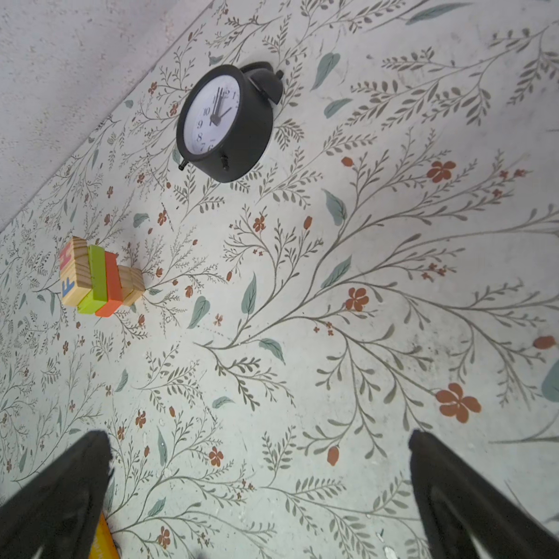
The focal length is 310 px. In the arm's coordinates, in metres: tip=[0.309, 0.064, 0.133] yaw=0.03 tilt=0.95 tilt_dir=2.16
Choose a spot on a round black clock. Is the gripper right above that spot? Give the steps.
Round black clock: at (224, 125)
Where the gripper would land: (379, 411)
Error right in the picture: about -0.099 m
Error up in the picture: about 0.221 m
Picture right, in the arm's axes = (cos(yaw), sin(yaw)) = (cos(0.03), sin(0.03)) = (1.000, 0.030)
Picture up, in the arm's axes = (-sin(yaw), cos(yaw)) = (-0.030, 1.000)
Move = error right * picture right + error up * picture up = -0.099 * (1.000, 0.030) + 0.221 * (-0.030, 1.000) = (-0.106, 0.218) m
New position = tip + move = (0.309, 0.064) + (-0.106, 0.218) = (0.203, 0.282) m
Distance to move = sqrt((-0.106)^2 + 0.218^2) = 0.242 m
Lined up (within 0.02 m)? 0.242 >= 0.02, so no
